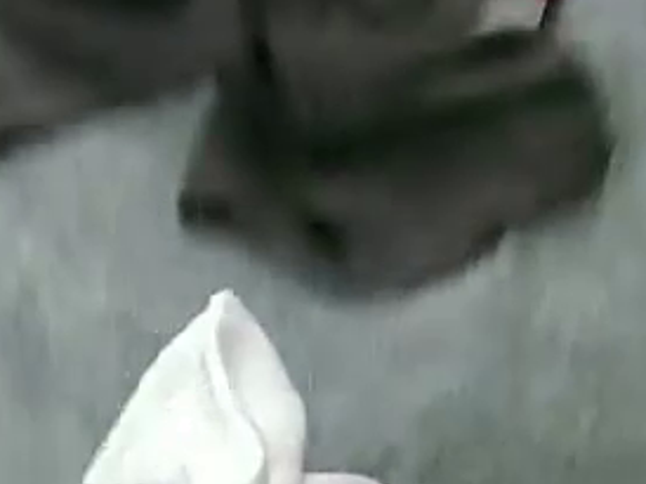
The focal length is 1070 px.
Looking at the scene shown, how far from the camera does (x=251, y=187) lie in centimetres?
34.2

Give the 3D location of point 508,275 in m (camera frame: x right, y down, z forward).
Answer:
(0.061, 0.011, 0.356)

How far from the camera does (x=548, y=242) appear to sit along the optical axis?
0.360m

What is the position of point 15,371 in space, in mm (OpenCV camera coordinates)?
(-99, 41, 339)

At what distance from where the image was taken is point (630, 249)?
0.361 metres

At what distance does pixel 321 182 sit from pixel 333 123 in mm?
19

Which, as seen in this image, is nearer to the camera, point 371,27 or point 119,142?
point 371,27

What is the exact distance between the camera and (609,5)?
0.389 m

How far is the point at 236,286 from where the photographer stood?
352mm

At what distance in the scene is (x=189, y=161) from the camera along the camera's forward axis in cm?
36.5

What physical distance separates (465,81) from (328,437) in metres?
0.116

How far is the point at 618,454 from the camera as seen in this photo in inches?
13.35

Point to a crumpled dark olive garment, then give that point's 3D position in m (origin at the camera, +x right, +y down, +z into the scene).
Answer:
(333, 109), at (0.003, -0.041, 0.339)

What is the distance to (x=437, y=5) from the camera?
1.038ft

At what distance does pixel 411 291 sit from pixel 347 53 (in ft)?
0.274

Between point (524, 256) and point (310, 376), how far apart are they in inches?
3.22
